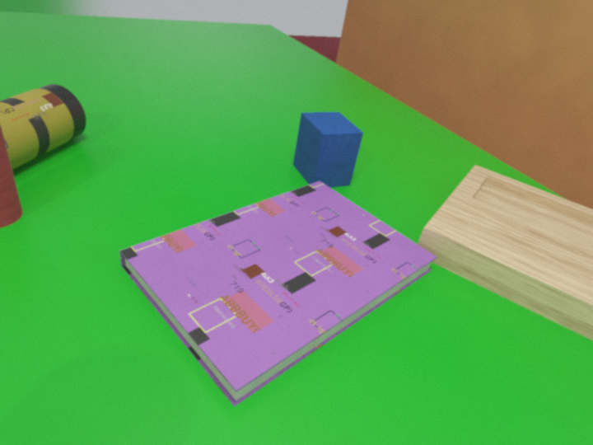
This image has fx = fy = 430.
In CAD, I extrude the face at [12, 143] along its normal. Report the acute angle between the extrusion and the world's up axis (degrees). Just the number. 76
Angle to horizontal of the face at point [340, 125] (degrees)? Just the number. 0
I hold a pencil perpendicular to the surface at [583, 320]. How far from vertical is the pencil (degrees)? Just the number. 90
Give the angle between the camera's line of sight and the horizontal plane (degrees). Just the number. 35
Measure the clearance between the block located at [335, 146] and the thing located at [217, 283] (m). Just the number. 0.006
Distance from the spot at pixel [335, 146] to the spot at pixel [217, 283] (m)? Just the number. 0.166
